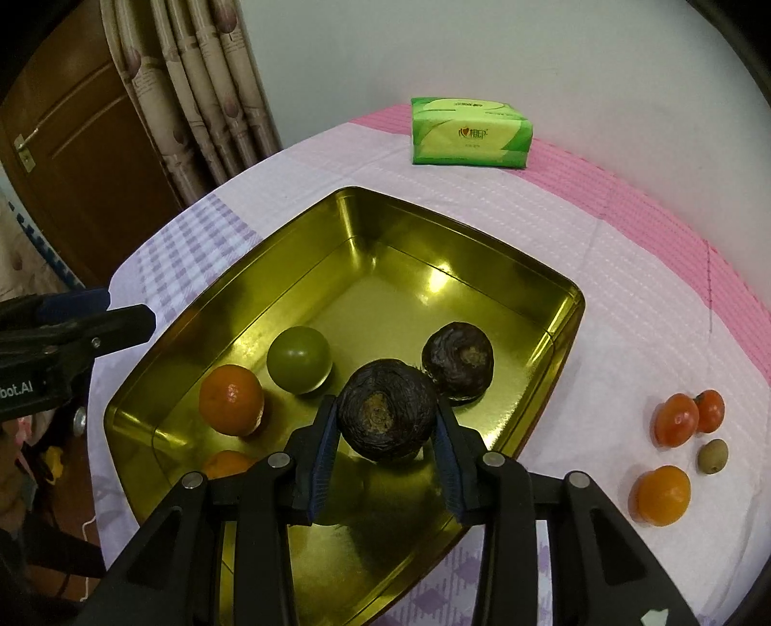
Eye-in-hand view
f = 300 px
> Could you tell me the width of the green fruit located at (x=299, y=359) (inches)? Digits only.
1.4
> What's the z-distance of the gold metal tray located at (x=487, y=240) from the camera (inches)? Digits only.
6.0
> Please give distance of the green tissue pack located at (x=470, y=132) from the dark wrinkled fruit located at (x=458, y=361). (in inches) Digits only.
10.0
